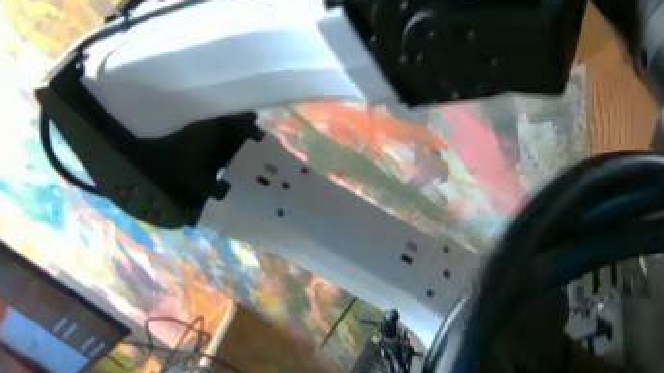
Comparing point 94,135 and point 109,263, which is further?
point 109,263

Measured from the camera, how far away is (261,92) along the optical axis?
0.913 ft

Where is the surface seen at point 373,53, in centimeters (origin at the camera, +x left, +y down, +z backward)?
(-1.6, -4.8, -22.6)

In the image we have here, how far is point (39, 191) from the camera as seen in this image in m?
1.564

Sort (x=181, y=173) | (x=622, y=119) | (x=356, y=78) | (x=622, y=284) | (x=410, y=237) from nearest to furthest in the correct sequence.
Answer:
(x=356, y=78) → (x=181, y=173) → (x=410, y=237) → (x=622, y=284) → (x=622, y=119)

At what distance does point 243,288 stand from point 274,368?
0.920ft

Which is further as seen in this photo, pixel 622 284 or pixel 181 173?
pixel 622 284

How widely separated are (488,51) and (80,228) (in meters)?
1.564

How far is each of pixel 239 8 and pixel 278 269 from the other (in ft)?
4.134

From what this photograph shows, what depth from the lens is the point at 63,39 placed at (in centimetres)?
120.6

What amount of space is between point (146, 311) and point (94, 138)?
61.04 inches

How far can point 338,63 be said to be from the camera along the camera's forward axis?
0.239m

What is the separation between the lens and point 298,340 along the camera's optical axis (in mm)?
1682

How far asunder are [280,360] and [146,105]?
4.987 ft

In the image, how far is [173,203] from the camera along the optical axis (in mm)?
368

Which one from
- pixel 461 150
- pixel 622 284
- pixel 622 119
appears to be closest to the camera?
pixel 622 284

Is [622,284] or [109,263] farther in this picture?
[109,263]

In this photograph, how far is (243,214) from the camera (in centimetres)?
39.3

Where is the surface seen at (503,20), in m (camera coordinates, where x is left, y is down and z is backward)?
(-0.055, -0.053, -0.193)

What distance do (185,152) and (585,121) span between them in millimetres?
584

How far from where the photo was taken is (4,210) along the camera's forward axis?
1.691 meters

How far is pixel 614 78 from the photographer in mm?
784

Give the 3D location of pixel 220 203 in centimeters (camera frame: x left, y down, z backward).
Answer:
(6.5, 0.9, -39.0)
